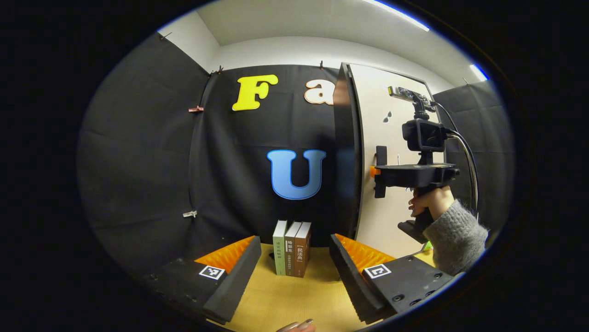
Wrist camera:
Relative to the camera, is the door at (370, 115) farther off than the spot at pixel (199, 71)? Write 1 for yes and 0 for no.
0
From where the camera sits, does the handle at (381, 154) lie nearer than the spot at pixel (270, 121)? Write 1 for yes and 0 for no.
1
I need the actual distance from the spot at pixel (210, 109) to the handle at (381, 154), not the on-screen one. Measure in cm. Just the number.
97
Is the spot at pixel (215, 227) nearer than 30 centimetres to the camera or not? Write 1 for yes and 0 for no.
0
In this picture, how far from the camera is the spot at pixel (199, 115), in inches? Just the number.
30
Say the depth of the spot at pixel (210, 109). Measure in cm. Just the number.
78
